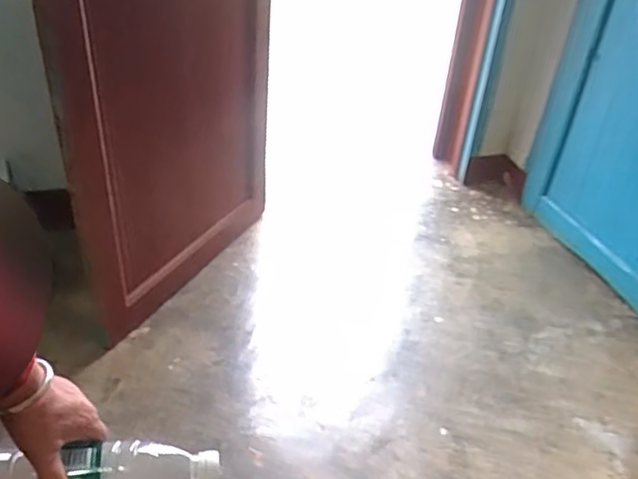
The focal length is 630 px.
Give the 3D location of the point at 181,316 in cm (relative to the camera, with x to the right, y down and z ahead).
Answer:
(-37.4, 21.0, 168.6)

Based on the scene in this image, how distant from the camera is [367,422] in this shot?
145.8 centimetres

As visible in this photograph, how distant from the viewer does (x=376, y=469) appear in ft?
4.438

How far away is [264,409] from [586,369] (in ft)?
2.702

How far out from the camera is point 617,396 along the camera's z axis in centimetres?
155.3

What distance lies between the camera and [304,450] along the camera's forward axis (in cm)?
137.4

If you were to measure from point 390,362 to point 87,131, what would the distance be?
3.000ft

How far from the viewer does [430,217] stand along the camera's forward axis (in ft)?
7.093

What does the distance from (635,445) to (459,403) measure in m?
0.392

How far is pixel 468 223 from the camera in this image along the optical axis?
2.147 meters

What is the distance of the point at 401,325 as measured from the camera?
1.710 metres

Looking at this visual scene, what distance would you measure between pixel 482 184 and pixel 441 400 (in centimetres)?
100.3

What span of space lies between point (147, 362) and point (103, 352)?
12.2 centimetres

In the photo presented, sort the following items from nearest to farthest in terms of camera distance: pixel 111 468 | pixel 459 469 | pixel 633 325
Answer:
pixel 111 468 < pixel 459 469 < pixel 633 325

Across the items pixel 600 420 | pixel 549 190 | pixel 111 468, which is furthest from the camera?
pixel 549 190

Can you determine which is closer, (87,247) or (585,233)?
(87,247)

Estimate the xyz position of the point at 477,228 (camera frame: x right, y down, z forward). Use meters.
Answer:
(0.524, -0.034, 2.138)

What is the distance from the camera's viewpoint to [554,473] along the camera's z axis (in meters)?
1.377

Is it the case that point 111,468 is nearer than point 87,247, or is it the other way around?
point 111,468

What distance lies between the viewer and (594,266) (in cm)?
191.6

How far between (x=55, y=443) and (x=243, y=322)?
3.844 ft

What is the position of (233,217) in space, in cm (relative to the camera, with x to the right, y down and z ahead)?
(-27.1, -6.9, 197.2)

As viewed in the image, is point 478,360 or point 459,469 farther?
point 478,360
